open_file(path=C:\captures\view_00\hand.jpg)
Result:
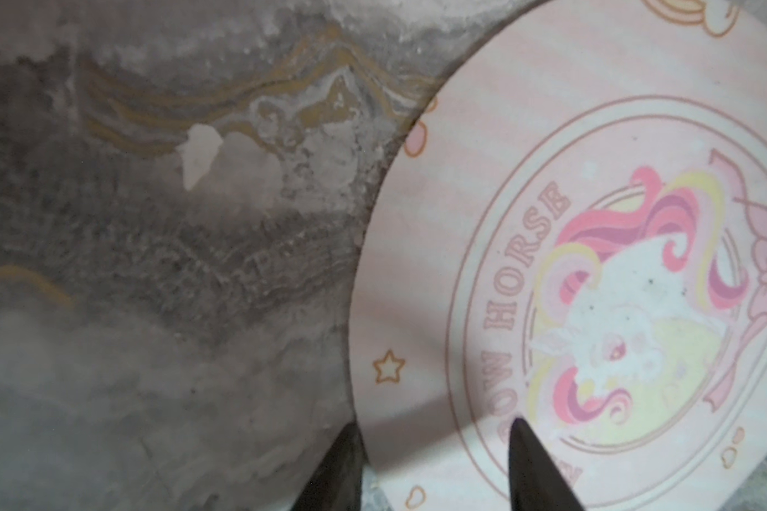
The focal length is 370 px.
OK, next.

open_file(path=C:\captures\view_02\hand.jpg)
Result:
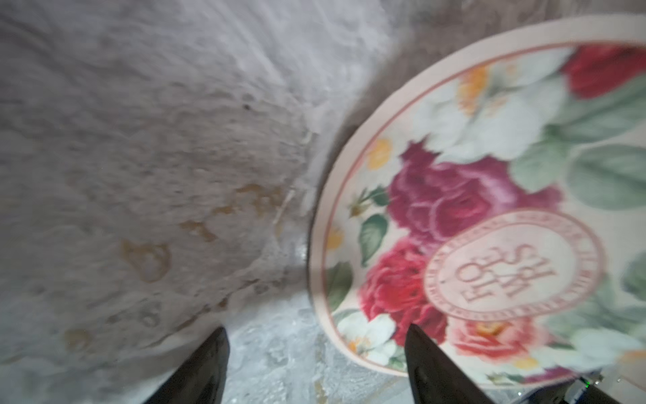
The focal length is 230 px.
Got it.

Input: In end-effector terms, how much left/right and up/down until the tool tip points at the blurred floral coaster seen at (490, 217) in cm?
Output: right by 8 cm, then up by 4 cm
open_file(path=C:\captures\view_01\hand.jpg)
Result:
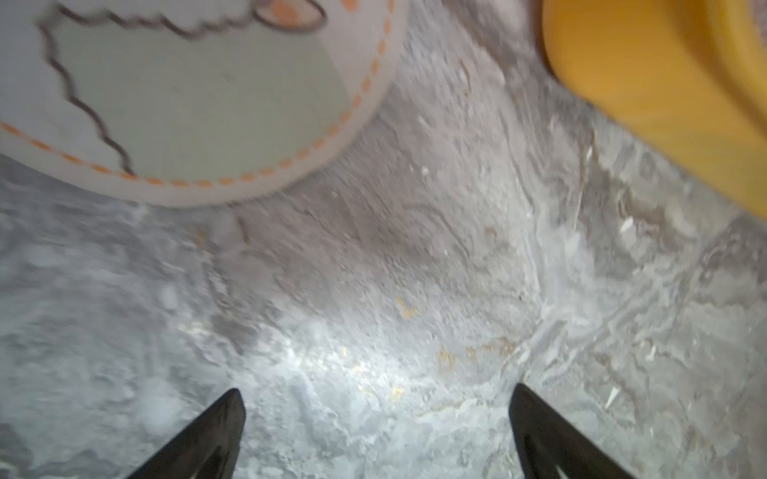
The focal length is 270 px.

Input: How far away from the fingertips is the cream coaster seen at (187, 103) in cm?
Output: 12 cm
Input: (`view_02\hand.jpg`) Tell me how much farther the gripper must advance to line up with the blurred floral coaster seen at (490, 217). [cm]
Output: 3 cm
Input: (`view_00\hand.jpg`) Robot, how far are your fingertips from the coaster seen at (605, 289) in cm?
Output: 6 cm
